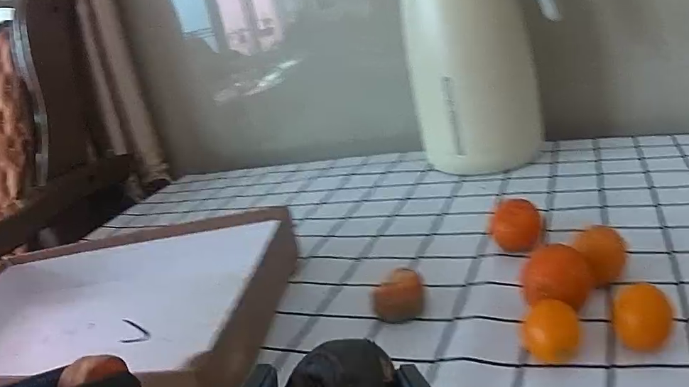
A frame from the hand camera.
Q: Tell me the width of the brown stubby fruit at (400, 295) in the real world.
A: 3.3 centimeters
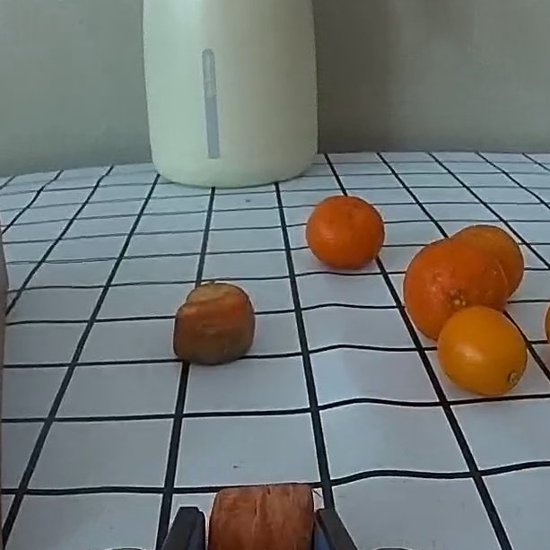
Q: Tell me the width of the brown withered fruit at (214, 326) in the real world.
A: 3.2 centimeters
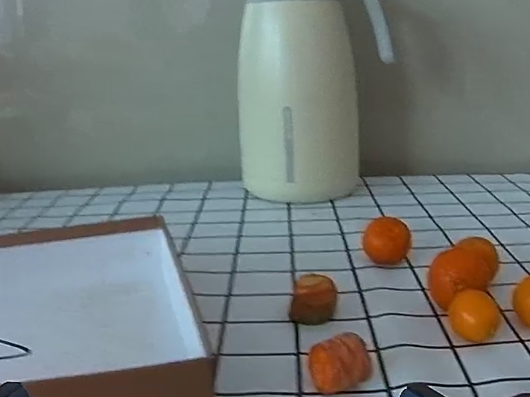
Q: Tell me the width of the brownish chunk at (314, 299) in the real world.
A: 3.0 centimeters
